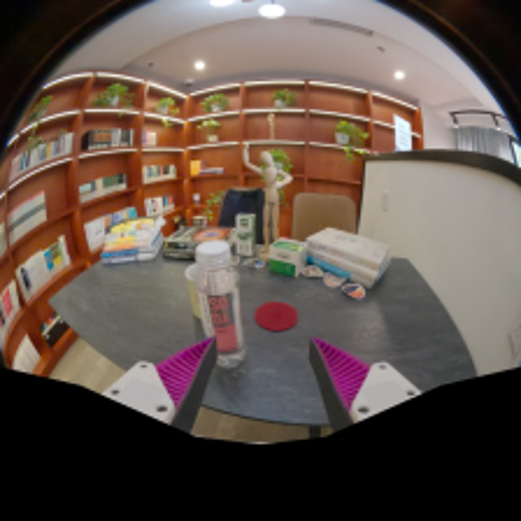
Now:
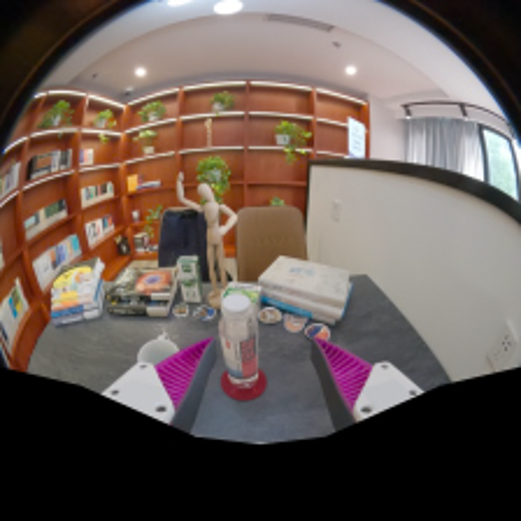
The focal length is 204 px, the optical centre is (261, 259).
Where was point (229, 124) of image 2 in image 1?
[290, 120]
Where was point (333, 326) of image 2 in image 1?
[369, 289]
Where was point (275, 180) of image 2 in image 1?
[334, 177]
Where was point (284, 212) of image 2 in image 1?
[339, 200]
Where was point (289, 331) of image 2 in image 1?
[328, 286]
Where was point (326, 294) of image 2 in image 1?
[365, 256]
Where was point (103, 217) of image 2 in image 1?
[164, 195]
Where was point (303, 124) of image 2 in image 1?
[361, 125]
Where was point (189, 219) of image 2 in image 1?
[250, 198]
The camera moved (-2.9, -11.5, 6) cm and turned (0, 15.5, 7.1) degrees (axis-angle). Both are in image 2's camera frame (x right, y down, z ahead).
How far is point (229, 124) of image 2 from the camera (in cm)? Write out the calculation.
In image 1: (290, 120)
Lens distortion: too large to triangulate
Depth ≈ 196.3 cm
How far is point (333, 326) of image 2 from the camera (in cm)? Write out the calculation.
In image 1: (369, 289)
Lens distortion: too large to triangulate
Depth ≈ 46.4 cm
